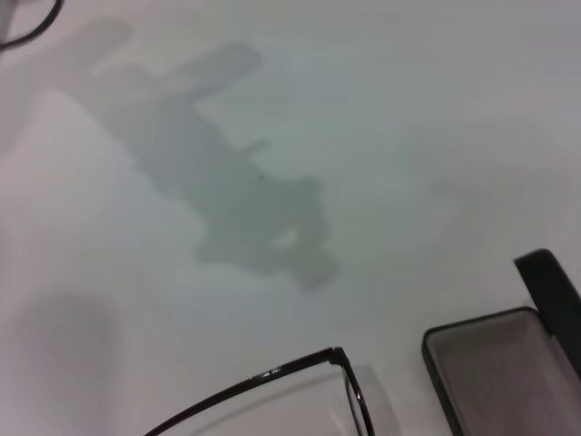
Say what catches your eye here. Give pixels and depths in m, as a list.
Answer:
- case (504, 378): 0.280 m

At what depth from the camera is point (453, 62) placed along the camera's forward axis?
1.415 feet

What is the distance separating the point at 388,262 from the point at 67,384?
7.51 inches

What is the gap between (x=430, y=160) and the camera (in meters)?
0.373

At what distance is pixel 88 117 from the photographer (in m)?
0.419

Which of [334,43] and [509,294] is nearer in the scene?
[509,294]

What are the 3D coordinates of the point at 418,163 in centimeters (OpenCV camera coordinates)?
(8.3, -3.8, 37.2)

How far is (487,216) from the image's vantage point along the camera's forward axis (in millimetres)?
344

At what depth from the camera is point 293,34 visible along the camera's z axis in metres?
0.466

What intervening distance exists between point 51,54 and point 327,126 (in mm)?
247

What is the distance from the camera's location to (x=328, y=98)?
16.39 inches

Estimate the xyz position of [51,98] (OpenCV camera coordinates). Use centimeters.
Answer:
(-19.1, -9.4, 43.2)

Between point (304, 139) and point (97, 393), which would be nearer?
point (97, 393)

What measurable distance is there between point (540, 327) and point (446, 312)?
0.048 m

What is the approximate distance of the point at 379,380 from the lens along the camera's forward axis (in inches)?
11.36

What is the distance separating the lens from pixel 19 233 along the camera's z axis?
1.177 feet

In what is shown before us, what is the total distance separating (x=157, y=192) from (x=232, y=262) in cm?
8.0
